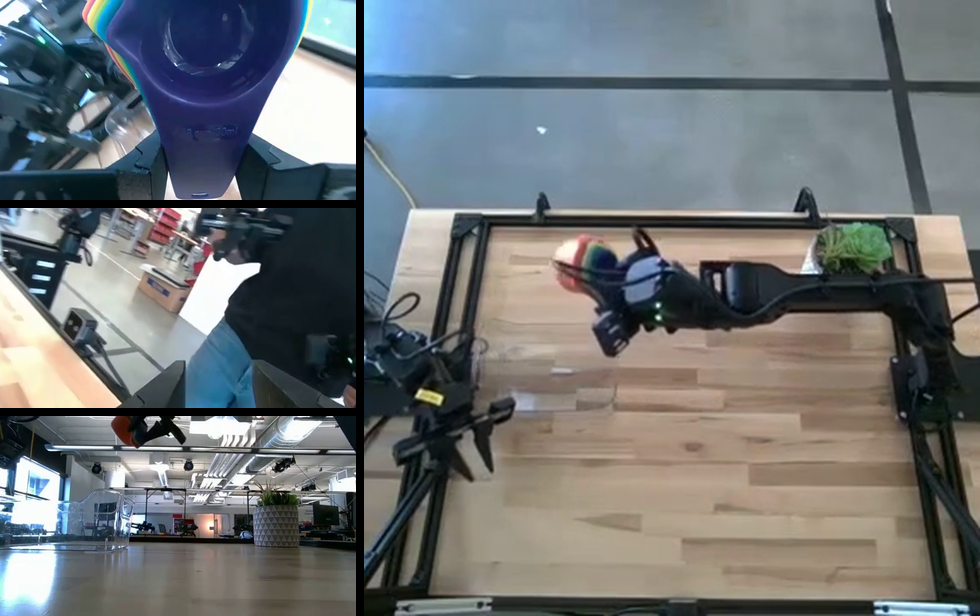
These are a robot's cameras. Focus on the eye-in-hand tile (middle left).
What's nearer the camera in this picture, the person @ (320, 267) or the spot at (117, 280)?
The person @ (320, 267) is closer.
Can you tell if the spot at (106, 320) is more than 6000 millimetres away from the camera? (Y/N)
N.
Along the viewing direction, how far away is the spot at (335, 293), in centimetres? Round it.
Maybe 51 centimetres.
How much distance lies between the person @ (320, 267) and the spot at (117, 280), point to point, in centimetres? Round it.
My estimate is 363 centimetres.
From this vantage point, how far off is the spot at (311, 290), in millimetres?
Roughly 532 millimetres.
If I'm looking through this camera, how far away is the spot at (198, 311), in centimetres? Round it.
The spot at (198, 311) sits about 352 centimetres away.
